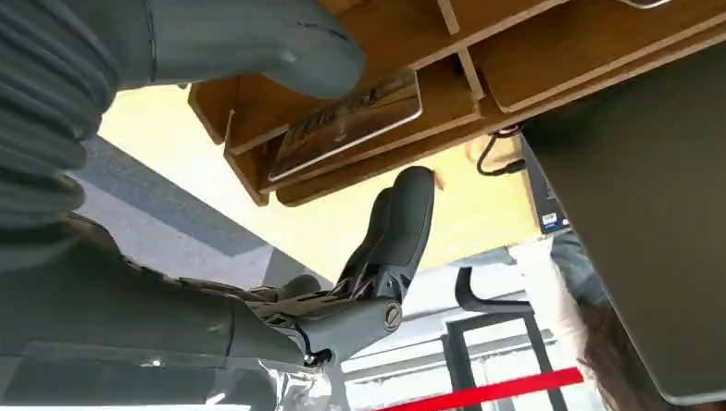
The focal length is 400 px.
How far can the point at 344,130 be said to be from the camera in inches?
5.38

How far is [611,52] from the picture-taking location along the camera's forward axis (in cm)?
14.1

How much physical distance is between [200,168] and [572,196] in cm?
30.3

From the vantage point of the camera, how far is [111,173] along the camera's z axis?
1.43 meters

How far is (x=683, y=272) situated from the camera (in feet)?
0.62

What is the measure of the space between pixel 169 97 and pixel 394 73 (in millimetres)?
211

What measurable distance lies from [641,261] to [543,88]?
11.9 cm

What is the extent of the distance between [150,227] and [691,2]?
193.6 centimetres

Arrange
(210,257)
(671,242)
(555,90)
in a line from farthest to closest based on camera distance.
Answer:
(210,257) → (671,242) → (555,90)

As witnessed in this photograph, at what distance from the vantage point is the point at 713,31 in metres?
0.13

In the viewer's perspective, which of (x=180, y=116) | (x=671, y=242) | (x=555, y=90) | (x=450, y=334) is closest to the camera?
(x=555, y=90)

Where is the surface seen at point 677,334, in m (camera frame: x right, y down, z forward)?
(0.136, 0.056, 0.172)

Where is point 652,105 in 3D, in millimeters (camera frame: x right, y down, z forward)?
(205, -71, 281)

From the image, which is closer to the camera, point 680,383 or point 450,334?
point 680,383

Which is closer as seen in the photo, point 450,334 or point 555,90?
point 555,90

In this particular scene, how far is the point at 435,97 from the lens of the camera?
6.44 inches

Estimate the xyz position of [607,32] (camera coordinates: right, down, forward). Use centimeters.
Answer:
(9.0, -6.4, 14.7)

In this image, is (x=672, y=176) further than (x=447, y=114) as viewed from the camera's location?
Yes

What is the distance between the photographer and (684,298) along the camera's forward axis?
0.592ft

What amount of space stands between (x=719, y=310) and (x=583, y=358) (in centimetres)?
75.0

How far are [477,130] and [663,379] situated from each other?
0.419 feet

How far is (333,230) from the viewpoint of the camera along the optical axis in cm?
49.0

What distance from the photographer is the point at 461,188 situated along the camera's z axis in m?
0.45
